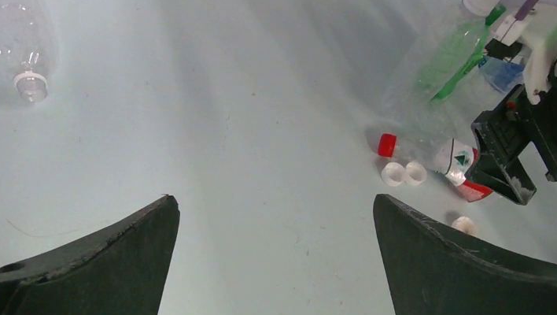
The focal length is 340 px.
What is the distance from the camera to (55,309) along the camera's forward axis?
0.07 meters

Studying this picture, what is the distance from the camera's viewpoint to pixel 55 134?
1.274 feet

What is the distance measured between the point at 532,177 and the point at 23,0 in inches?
31.11

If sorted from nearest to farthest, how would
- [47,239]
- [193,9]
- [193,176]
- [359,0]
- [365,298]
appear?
1. [47,239]
2. [365,298]
3. [193,176]
4. [193,9]
5. [359,0]

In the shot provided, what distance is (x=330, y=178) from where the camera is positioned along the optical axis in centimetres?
43.8

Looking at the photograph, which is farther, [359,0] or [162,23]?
[359,0]

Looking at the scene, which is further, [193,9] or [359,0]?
[359,0]

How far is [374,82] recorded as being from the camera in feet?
1.82

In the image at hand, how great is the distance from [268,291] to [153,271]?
0.25 metres

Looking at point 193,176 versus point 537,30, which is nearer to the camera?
point 537,30

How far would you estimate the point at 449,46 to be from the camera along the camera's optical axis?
1.295 ft

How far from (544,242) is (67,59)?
69.1 centimetres

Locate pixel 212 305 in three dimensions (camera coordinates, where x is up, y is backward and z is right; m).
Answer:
(-0.146, -0.330, -0.066)

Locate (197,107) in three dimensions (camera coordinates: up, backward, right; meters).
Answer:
(0.066, -0.452, -0.109)

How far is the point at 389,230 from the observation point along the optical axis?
0.13 m

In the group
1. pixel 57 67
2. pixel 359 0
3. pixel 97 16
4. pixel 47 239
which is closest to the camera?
pixel 47 239

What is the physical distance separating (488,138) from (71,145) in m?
0.43

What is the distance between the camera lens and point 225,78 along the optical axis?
1.606ft

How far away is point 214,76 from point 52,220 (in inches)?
10.59

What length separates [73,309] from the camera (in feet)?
0.25

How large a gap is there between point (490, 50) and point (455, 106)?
0.30m

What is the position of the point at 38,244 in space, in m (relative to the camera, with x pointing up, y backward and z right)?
(-0.085, -0.325, -0.234)

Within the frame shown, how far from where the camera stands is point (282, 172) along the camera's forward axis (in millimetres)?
427
